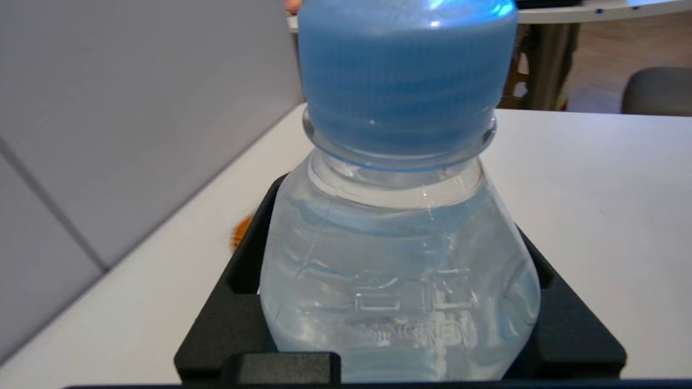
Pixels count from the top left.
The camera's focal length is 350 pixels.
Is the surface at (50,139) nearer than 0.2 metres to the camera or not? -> No.
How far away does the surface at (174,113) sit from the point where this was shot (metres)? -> 0.373 metres.
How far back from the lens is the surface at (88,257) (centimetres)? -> 31.3 centimetres.
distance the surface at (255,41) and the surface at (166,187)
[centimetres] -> 23.6 centimetres.
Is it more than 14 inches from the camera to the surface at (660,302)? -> No.
